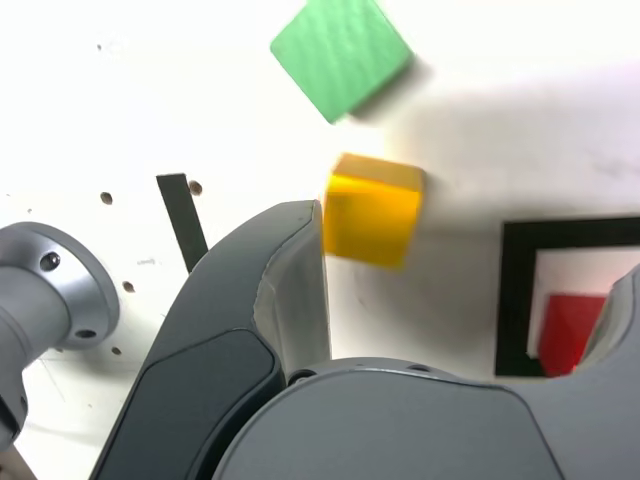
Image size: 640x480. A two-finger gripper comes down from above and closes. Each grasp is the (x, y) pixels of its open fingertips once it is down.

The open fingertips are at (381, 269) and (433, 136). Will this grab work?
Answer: Yes

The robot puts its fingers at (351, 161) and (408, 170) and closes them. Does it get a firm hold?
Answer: No

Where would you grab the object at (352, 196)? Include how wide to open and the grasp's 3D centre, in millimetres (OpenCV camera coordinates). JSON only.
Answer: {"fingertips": [[312, 189], [434, 213]], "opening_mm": 63, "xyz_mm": [28, -20, 198]}

